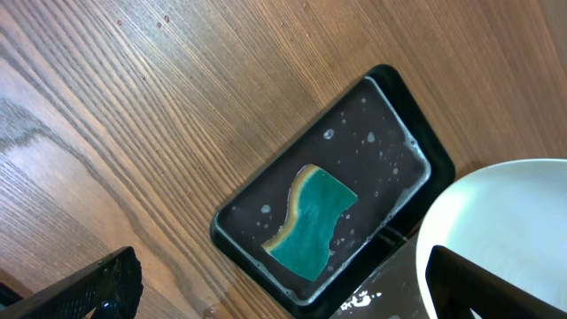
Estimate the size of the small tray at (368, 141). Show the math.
True span ~ 27.6 cm
Edge pixels: (256, 280), (423, 116)
Span in the image = sqrt((423 - 256)**2 + (280 - 116)**2) = 234 px
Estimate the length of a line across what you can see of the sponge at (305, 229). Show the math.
True span ~ 12.2 cm
Edge pixels: (287, 268), (332, 176)
Span in the image = sqrt((332 - 287)**2 + (268 - 176)**2) = 102 px
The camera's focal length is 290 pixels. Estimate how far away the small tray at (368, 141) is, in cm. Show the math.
Distance from the camera = focal length * true span / span in the image = 290 * 27.6 / 234 = 34.2 cm
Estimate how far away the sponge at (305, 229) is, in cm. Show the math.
Distance from the camera = focal length * true span / span in the image = 290 * 12.2 / 102 = 34.7 cm
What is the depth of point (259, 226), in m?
0.329
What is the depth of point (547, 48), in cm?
44.0
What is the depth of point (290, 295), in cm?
35.2
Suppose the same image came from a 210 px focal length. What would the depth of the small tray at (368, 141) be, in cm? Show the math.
Distance from the camera = focal length * true span / span in the image = 210 * 27.6 / 234 = 24.8 cm
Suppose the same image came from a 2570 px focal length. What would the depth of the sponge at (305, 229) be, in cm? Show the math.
Distance from the camera = focal length * true span / span in the image = 2570 * 12.2 / 102 = 307.4 cm
